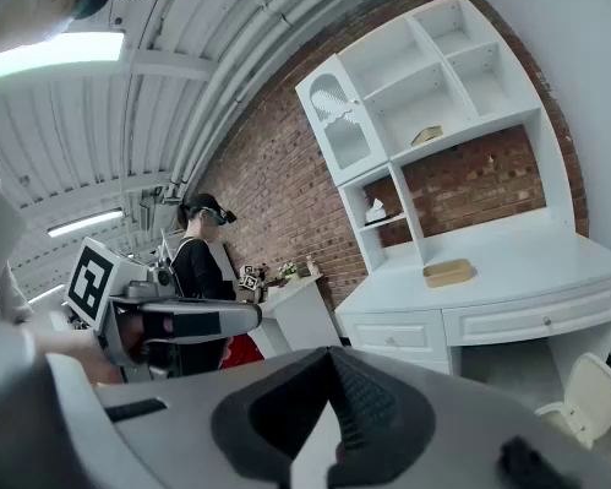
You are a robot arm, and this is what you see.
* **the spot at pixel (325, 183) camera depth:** 1.361 m
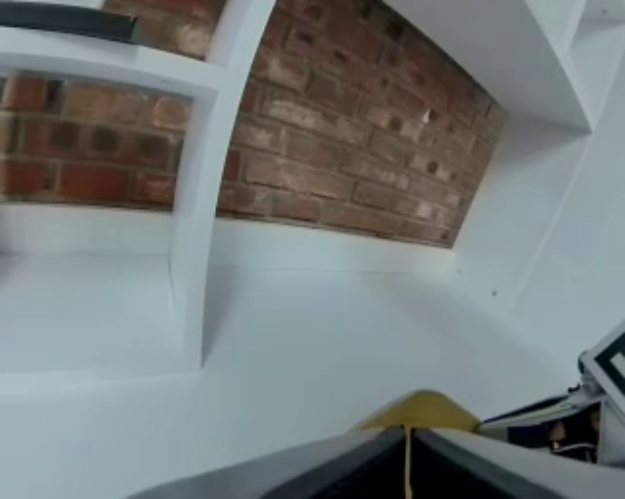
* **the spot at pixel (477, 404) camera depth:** 0.309 m
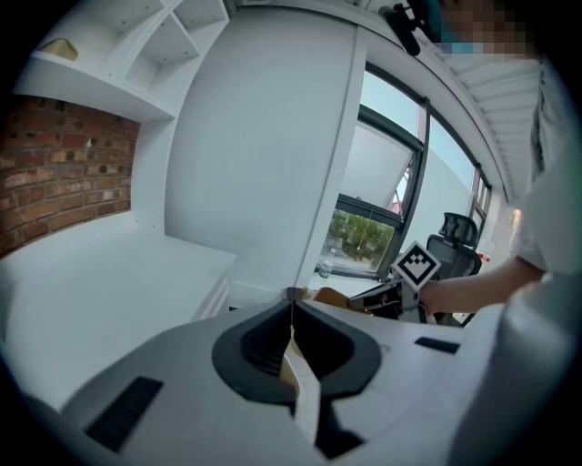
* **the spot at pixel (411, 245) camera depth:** 0.200 m
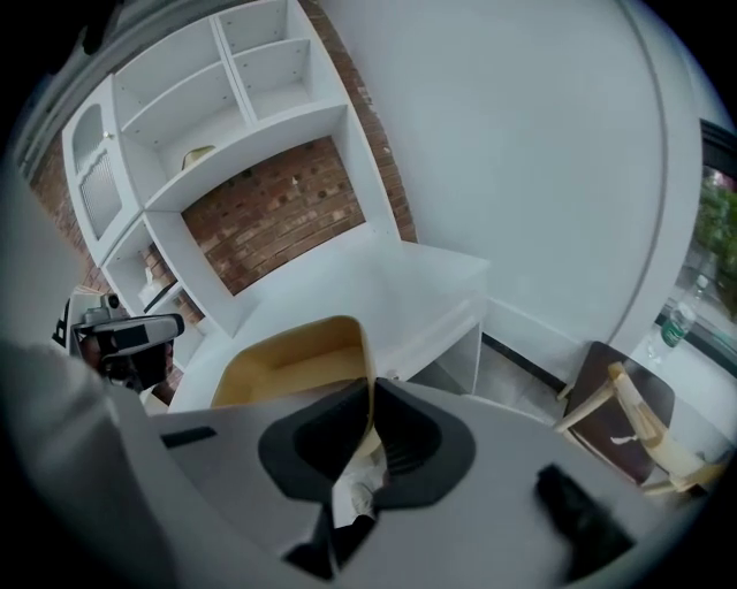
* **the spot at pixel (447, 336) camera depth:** 0.368 m
